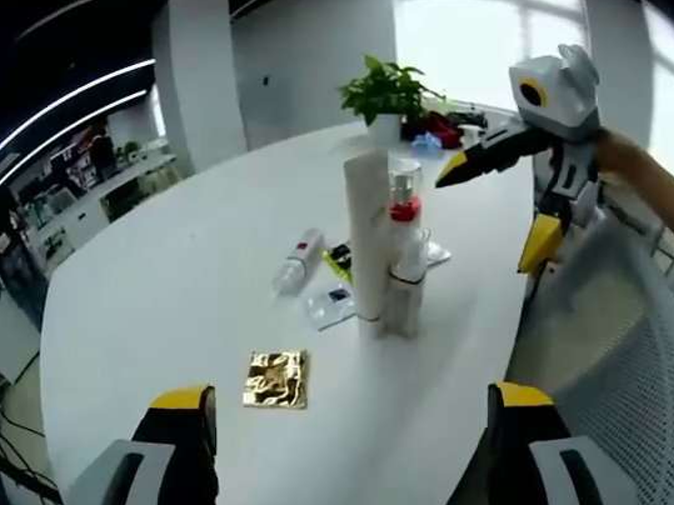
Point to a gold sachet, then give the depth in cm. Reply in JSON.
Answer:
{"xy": [276, 378], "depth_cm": 23.9}

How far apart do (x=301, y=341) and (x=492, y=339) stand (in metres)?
0.212

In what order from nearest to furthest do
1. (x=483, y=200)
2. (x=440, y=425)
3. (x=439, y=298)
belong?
(x=440, y=425)
(x=439, y=298)
(x=483, y=200)

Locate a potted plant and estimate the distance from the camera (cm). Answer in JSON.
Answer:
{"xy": [387, 94], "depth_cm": 82.8}

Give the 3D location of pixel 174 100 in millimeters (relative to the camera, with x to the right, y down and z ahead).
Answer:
(-1564, -1509, 1896)

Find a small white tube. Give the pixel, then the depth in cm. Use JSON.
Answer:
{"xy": [296, 260], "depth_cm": 35.2}

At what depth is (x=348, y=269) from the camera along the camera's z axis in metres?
0.366

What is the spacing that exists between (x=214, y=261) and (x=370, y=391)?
336 millimetres

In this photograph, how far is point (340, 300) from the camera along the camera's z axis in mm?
317

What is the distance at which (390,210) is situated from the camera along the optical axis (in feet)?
0.708

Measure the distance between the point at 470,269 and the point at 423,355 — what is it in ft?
0.541

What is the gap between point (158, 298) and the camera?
0.358 meters

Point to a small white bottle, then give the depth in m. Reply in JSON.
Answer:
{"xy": [409, 290], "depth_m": 0.225}

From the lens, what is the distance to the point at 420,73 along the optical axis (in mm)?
917

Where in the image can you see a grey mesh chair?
[618, 343]

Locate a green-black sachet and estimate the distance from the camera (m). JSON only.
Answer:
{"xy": [337, 256], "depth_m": 0.393}

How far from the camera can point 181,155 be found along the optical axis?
229.8 cm

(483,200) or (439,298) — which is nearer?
(439,298)

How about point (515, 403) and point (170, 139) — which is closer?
point (515, 403)

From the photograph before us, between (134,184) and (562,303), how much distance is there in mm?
3428

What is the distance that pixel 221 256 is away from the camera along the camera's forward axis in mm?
430

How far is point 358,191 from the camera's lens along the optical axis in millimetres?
173

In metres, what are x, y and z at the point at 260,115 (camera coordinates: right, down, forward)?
(-0.927, -1.685, 2.838)
